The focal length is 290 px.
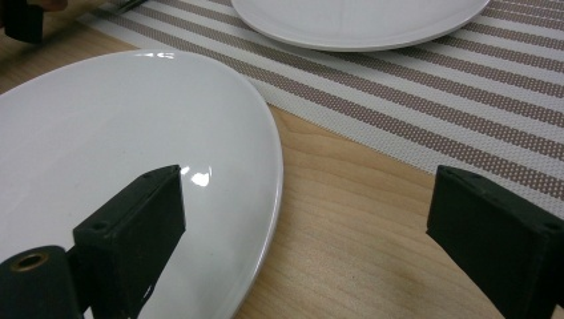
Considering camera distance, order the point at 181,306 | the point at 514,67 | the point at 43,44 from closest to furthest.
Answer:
1. the point at 181,306
2. the point at 514,67
3. the point at 43,44

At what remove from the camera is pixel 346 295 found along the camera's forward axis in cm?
11.6

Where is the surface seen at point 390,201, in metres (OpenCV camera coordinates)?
(0.052, 0.020, 0.137)

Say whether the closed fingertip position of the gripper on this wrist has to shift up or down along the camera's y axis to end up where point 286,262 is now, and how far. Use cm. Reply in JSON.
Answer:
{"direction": "down", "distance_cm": 3.9}

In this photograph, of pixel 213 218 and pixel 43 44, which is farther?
pixel 43 44

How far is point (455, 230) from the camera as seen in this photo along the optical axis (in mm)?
81

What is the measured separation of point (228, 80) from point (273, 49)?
66 mm

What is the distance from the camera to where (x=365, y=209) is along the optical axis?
0.447 feet

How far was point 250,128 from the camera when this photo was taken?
14.8 centimetres

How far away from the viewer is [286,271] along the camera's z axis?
0.407ft

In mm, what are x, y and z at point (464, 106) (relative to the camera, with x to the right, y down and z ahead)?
(105, -30, 163)

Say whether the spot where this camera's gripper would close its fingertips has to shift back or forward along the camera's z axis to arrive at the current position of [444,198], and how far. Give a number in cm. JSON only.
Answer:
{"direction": "back", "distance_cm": 2.8}

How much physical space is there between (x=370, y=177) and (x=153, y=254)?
10.7 centimetres

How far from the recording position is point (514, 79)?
171mm

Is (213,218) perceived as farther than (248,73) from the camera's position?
No

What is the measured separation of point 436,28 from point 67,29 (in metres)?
0.32

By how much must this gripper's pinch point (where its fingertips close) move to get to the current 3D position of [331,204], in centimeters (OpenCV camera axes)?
(1.6, 1.5, 2.7)

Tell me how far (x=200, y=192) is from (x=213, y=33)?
151mm

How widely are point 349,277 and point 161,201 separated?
0.08 metres

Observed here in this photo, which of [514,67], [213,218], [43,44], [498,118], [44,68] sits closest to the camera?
[213,218]

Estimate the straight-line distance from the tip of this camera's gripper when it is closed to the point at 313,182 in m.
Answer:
0.04

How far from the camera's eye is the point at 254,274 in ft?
0.34

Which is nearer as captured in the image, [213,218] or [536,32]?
[213,218]

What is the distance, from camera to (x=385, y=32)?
198 mm

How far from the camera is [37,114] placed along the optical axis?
0.18 meters

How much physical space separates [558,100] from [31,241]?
285 mm

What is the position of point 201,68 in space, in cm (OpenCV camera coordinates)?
(-4.8, -5.5, 17.5)
